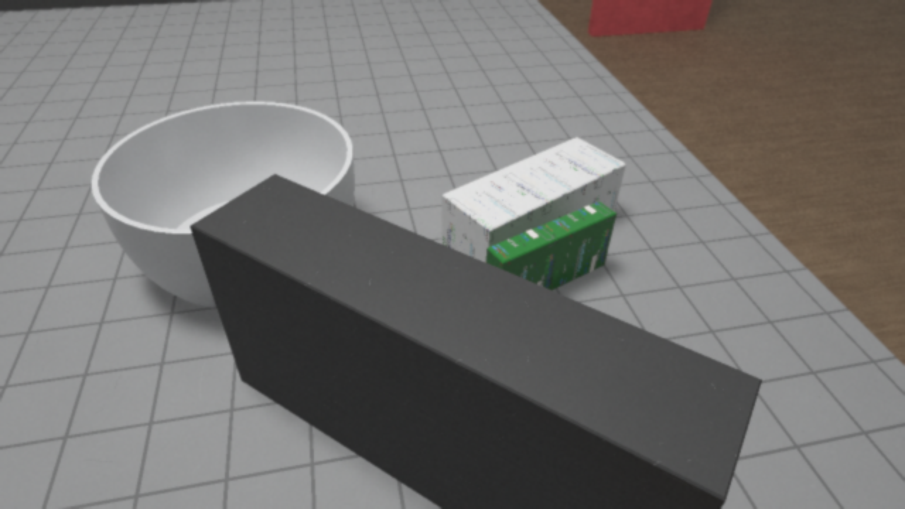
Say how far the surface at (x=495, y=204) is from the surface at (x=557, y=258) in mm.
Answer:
57 mm
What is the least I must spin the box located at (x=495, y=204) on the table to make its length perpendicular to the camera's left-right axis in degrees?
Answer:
51°
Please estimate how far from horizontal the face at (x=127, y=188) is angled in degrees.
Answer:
84°
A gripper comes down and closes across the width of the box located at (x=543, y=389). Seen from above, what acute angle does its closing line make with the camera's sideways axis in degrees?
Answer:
58°
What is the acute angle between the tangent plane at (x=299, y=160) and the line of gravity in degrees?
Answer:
13°
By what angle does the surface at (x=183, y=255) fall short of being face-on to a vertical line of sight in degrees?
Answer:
88°
